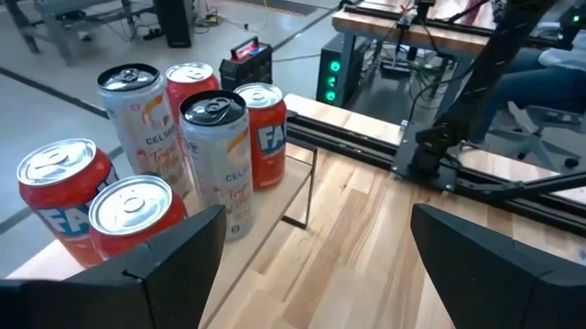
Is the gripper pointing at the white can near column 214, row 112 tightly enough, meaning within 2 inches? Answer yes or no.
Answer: no
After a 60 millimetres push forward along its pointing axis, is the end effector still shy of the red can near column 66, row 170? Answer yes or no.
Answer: yes
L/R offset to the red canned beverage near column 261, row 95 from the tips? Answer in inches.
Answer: left: 1.9 inches
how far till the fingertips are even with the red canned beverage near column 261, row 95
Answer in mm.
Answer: 238 millimetres
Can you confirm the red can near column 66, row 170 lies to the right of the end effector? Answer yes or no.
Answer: no
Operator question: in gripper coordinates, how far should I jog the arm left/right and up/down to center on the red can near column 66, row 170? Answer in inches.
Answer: left: 7.4 inches, down: 1.0 inches
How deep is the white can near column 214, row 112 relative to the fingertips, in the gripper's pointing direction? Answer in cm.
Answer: 14.5 centimetres
